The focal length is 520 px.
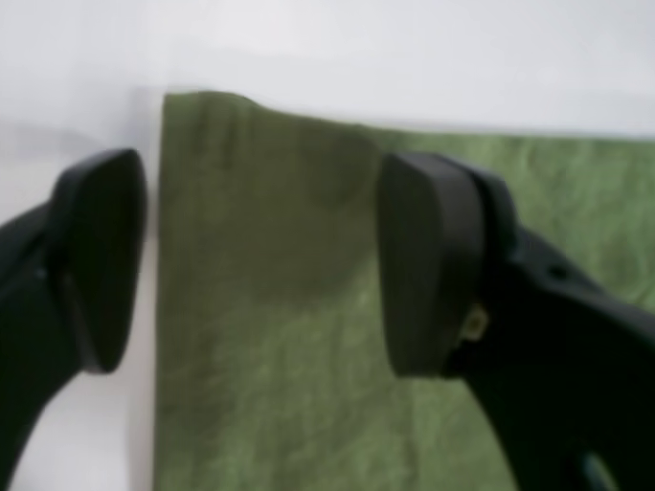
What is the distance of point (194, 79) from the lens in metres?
0.118

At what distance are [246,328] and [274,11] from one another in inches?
2.98

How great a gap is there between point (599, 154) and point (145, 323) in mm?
120

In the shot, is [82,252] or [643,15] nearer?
[82,252]

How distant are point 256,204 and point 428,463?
2.90 inches

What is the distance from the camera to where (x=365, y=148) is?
12.7 centimetres

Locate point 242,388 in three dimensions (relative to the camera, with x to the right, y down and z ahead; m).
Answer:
(-0.020, 0.033, 0.120)

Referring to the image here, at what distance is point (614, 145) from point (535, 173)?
0.022m

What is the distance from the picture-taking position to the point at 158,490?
0.381 ft

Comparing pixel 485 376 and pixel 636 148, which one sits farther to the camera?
pixel 636 148

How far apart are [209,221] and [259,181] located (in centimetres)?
1.5

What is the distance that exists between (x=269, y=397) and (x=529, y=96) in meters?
0.097

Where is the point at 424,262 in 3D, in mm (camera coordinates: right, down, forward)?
(15, 3, 87)

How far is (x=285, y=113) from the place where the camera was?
0.122 m

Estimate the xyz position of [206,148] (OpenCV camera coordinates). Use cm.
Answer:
(-2.9, -2.3, 11.9)

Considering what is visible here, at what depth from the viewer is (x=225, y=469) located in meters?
0.119

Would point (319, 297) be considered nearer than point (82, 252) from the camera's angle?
No

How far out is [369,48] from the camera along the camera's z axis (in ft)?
0.415

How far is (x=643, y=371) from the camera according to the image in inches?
2.55

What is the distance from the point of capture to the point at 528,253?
0.085 meters

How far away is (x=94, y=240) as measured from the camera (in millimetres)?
85
